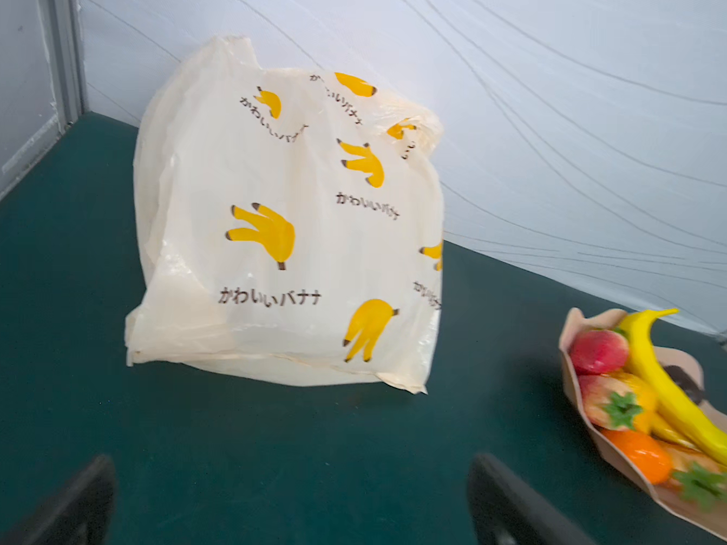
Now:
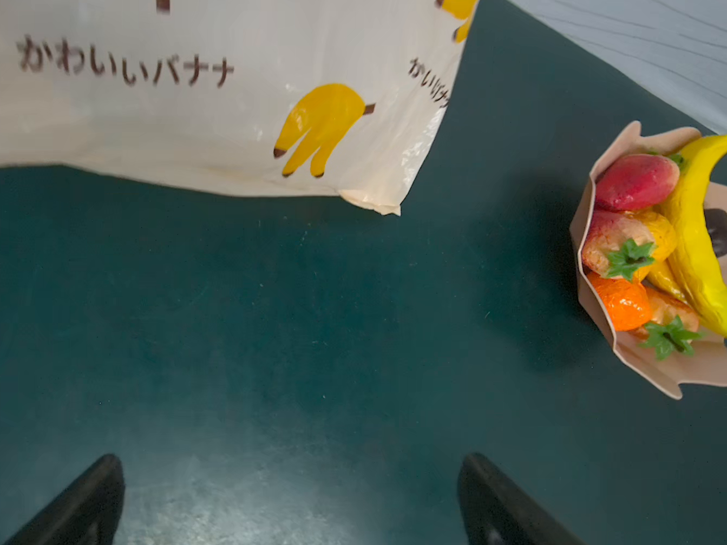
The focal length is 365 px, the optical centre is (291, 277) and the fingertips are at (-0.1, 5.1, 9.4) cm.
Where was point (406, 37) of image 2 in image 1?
[408, 270]
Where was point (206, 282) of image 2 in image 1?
[282, 464]
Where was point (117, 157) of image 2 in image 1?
[250, 353]
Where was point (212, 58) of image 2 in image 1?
[310, 290]
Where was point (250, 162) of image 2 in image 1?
[329, 352]
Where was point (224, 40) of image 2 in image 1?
[314, 281]
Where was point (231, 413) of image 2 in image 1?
out of view
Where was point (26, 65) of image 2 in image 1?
[221, 301]
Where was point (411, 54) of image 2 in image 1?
[413, 279]
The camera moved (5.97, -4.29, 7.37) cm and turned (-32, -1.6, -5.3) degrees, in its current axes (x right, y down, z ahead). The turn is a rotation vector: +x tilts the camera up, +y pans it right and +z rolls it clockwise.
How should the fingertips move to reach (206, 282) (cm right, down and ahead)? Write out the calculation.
Same point in image 1: (282, 464)
Lens distortion: small
Corrected for the turn = (282, 464) rotated by (32, 1.6, 5.3) degrees = (286, 245)
Disparity in x = 286 − 206 = 80 px
Pixels from centre = 286 − 291 = -5 px
Depth = (focal length × move right − pixels from centre × move ahead) ÷ disparity = (365 × 5.97 − (-5) × 7.37) ÷ 80 = (2179.05 − (-36.85)) ÷ 80 = 2215.9 ÷ 80 = 27.7 cm
Right of the camera = (x − centre x) × depth ÷ focal length = (206 − 291) × 27.7 ÷ 365 = -6.5 cm
Down from the camera = (y − centre y) × depth ÷ focal length = (282 − 277) × 27.7 ÷ 365 = 0.4 cm
Offset = (right, down, depth) − fingertips = (-6.5, 0.4, 27.7) − (-0.1, 5.1, 9.4) = (-6.4, -4.7, 18.3) cm
Between the fingers? no
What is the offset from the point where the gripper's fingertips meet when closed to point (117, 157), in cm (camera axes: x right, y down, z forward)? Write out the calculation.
Same point in image 1: (250, 353)
Lens distortion: small
Corrected for the turn = (250, 353) rotated by (32, 1.6, 5.3) degrees = (262, 139)
Disparity in x = 262 − 117 = 145 px
Pixels from centre = 262 − 291 = -29 px
Depth = (focal length × move right − pixels from centre × move ahead) ÷ disparity = (365 × 5.97 − (-29) × 7.37) ÷ 145 = (2179.05 − (-213.73)) ÷ 145 = 2392.78 ÷ 145 = 16.5 cm
Right of the camera ≈ -7.9 cm
Down from the camera ≈ -5.1 cm
Offset = (right, down, depth) − fingertips = (-7.9, -5.1, 16.5) − (-0.1, 5.1, 9.4) = (-7.8, -10.2, 7.1) cm
Between the fingers? no
